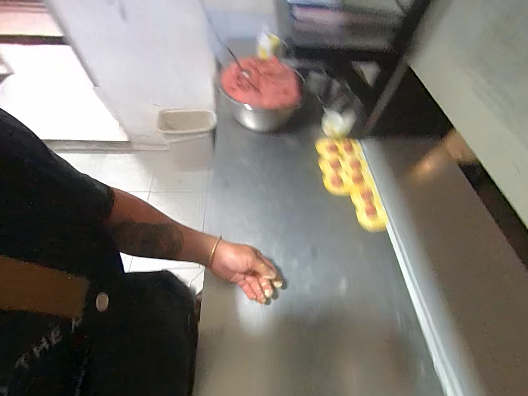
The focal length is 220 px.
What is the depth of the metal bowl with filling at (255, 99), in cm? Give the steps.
Edges: (220, 88), (301, 88)
Real size ≈ 27.2 cm
Size in the image = 301 - 220 = 81 px
Distance from the camera = focal length · real size / size in the image = 220 · 27.2 / 81 = 73.9 cm
